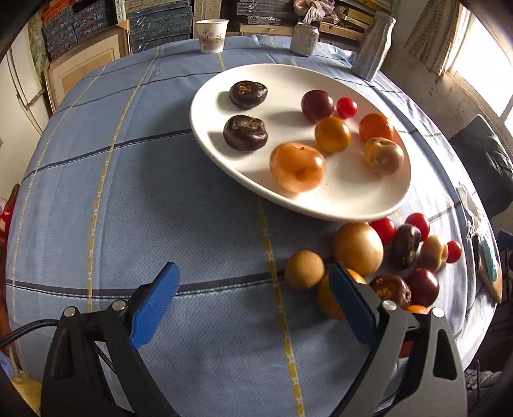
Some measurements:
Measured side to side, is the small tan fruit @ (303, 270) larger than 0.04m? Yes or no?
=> no
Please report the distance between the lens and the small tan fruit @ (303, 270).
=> Looks like 12.3cm.
